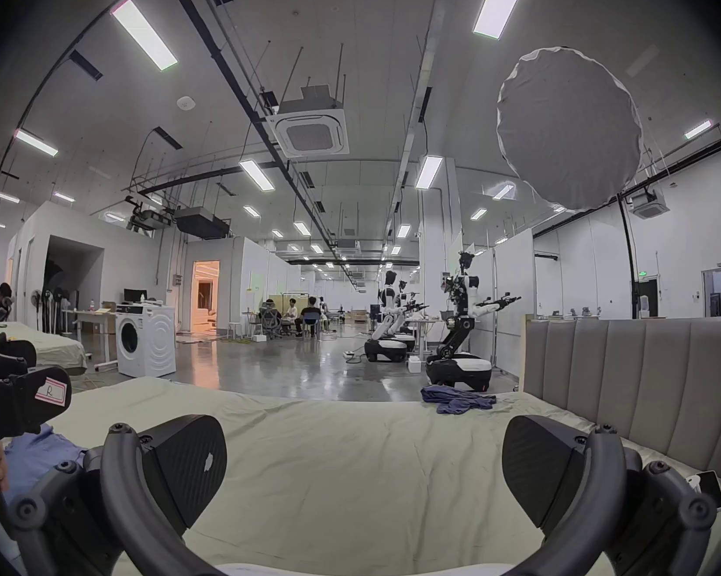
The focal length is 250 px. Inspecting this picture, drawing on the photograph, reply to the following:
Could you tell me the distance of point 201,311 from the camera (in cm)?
680.8

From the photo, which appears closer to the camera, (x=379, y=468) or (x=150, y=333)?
(x=379, y=468)

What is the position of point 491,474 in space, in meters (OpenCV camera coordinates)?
(0.304, 0.429, 0.412)

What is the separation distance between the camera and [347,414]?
856mm

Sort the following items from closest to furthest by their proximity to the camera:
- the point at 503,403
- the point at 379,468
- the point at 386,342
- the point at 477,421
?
the point at 379,468
the point at 477,421
the point at 503,403
the point at 386,342

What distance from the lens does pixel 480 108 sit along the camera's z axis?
4.076 metres

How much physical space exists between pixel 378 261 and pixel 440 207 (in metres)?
2.619

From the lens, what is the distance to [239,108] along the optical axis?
4233 mm

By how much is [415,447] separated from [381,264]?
24.756ft

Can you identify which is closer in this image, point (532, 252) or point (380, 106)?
point (532, 252)

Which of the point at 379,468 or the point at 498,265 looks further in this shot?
the point at 498,265

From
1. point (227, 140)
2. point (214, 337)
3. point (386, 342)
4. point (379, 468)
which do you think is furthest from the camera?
point (214, 337)

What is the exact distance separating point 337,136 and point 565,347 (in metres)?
3.675

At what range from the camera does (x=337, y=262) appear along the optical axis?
8.105 m

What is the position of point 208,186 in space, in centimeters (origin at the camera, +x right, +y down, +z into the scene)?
(-485.0, -330.6, 664.8)

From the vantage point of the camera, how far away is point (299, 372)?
3.415 meters

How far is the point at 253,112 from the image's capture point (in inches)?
114.02

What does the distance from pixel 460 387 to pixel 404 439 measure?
2040 millimetres

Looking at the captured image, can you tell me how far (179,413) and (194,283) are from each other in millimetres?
7718

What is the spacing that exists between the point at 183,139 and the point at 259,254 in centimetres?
429.2

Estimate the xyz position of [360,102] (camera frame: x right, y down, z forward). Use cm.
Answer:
(-0.3, -409.3, 452.1)

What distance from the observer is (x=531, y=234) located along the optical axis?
7.746 ft

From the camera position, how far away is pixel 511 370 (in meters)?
2.760
